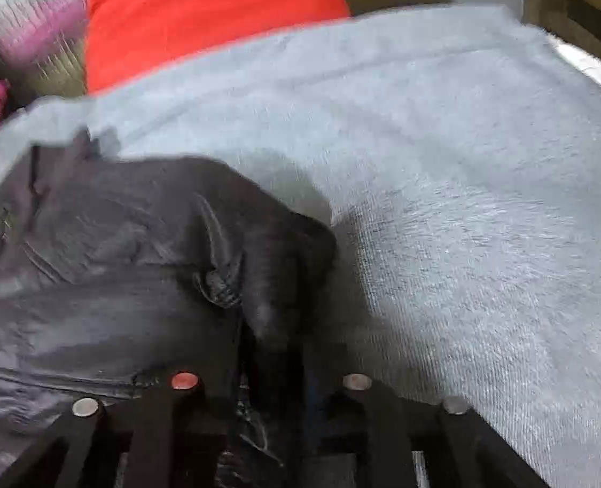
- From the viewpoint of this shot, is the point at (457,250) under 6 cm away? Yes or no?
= no
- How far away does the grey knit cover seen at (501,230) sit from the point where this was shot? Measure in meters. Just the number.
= 0.128
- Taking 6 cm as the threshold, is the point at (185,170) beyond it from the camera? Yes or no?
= yes
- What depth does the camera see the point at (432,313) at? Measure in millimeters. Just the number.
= 120
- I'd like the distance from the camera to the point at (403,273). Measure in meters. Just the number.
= 0.132
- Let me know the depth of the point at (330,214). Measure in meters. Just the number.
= 0.157
